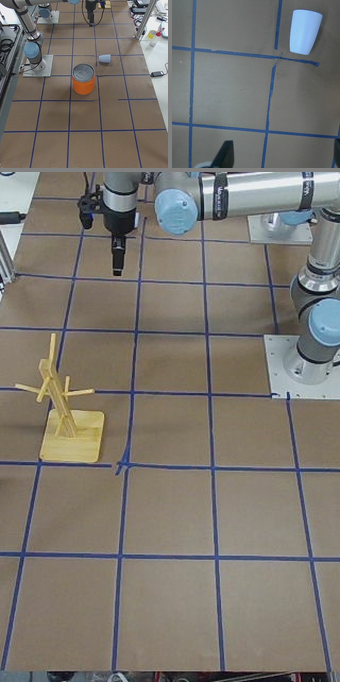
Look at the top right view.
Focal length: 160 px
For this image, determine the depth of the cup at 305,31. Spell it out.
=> Forty-two centimetres.
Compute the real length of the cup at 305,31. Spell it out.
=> Eleven centimetres.
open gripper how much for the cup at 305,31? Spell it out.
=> Seven centimetres.
